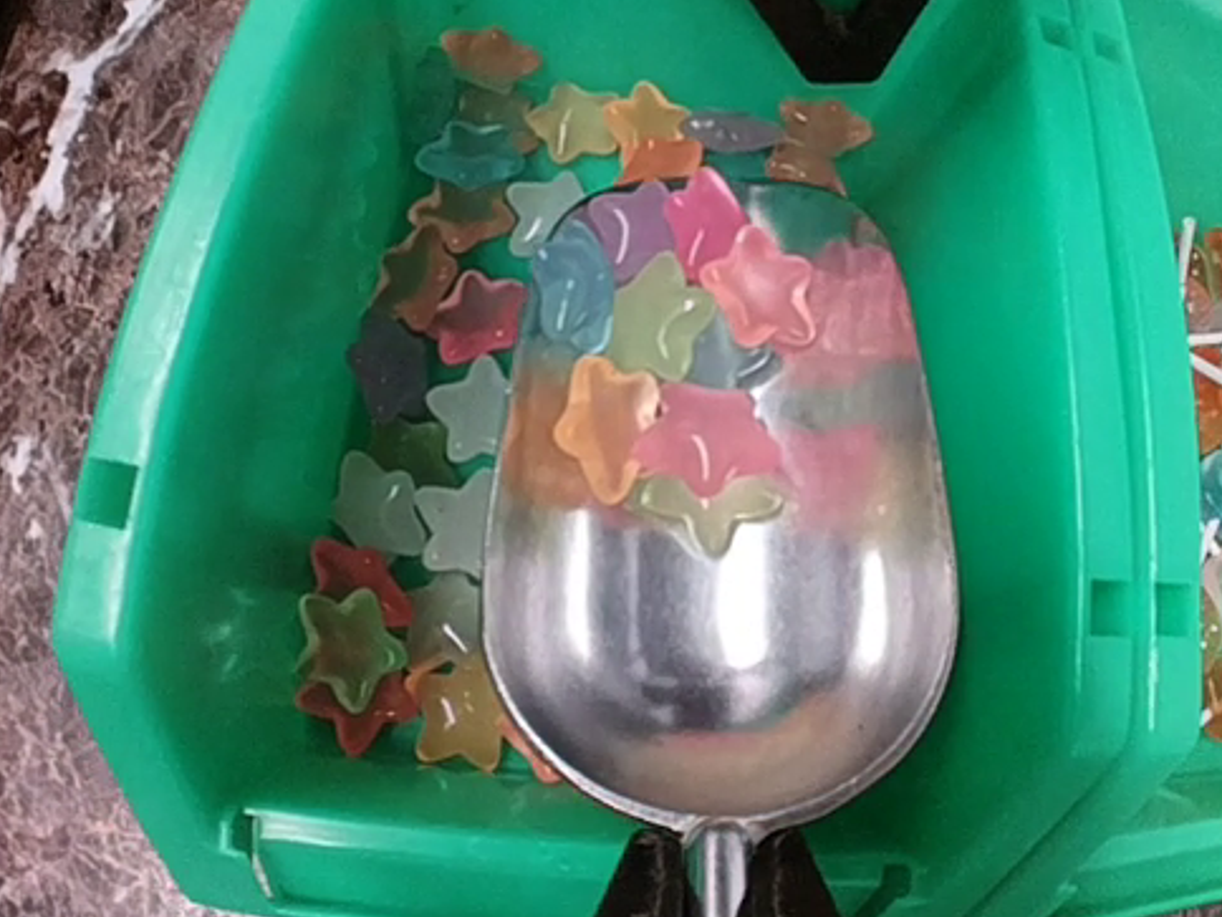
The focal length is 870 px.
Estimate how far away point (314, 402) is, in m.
0.13
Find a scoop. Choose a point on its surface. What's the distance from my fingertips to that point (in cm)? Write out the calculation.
Where the fingertips would meet: pixel (714, 865), depth ≈ 9.4 cm
Scoop: pixel (725, 695), depth ≈ 9.8 cm
Forward = object depth - fingertip depth = 9.8 - 9.4 = 0.4 cm
Right of the fingertips ≈ 0.1 cm
Down from the fingertips ≈ -2.0 cm
Distance = sqrt(forward^2 + right^2 + down^2) = sqrt(0.4^2 + 0.1^2 + (-2.0)^2) = 2.0 cm
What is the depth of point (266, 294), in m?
0.10
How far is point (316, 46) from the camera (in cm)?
9.8
